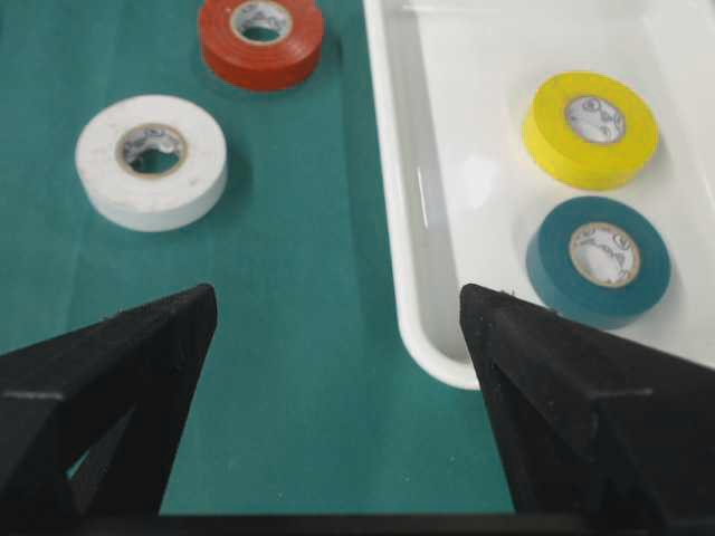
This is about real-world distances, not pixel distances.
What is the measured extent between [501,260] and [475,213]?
1.21 inches

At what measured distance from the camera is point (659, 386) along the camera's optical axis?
0.296 feet

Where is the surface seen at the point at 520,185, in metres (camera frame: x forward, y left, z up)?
(0.407, -0.094, 0.052)

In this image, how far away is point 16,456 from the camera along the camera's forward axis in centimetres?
7.9

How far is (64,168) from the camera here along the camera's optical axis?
1.257 feet

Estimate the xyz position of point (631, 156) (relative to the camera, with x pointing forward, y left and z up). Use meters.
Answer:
(0.400, -0.154, 0.068)

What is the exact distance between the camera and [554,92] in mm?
417

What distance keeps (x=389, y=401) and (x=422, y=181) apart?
0.420 ft

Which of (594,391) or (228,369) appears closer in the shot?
(594,391)

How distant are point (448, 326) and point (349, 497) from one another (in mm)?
97

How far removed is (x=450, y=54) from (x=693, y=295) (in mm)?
201

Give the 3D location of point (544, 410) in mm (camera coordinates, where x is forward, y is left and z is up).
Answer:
(106, -28, -19)

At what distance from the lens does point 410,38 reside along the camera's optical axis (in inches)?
17.74

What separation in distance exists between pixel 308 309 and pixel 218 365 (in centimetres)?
5.2

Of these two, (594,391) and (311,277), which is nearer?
(594,391)

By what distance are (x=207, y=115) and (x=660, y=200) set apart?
25.8cm

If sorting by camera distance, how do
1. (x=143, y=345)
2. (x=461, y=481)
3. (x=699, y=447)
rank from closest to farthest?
(x=699, y=447)
(x=143, y=345)
(x=461, y=481)

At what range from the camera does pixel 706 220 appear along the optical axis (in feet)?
1.344

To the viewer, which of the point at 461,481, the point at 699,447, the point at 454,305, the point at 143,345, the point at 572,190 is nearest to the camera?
the point at 699,447

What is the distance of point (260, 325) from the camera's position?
0.353 metres

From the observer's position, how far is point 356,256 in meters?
0.376

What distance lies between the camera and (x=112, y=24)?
433mm

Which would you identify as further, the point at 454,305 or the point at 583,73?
the point at 583,73
